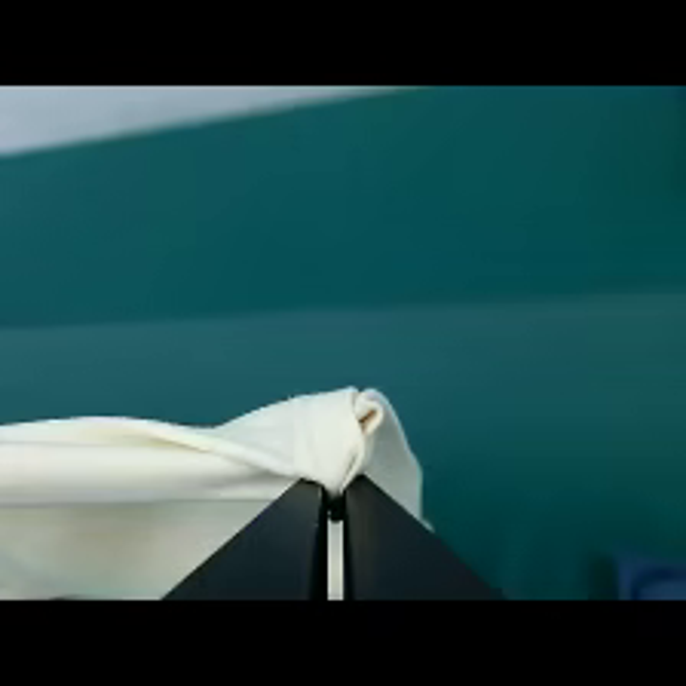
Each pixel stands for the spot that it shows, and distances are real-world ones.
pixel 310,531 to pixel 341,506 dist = 0.03 m
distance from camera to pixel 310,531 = 0.13 m
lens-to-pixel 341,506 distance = 0.15 m
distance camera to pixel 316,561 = 0.13 m
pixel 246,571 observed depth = 0.11 m
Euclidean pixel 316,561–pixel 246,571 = 0.02 m
